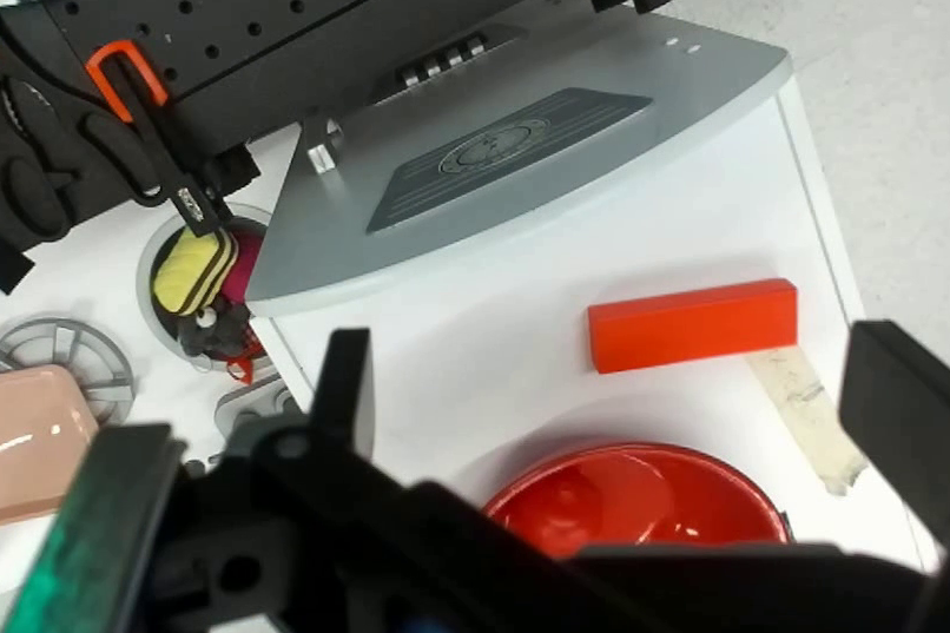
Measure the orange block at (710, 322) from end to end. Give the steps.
Actual size: about 9.3 cm
Endpoints: (590, 340), (795, 310)
Size in pixels = sqrt((795 - 590)^2 + (340 - 310)^2) = 207 px
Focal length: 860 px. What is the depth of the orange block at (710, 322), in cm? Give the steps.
Distance from the camera = focal length * actual size / size in pixels = 860 * 9.3 / 207 = 38.6 cm
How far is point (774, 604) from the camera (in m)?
0.088
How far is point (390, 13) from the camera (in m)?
0.462
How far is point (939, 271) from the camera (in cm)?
134.5
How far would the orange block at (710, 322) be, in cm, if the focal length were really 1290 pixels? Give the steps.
Distance from the camera = focal length * actual size / size in pixels = 1290 * 9.3 / 207 = 58.0 cm
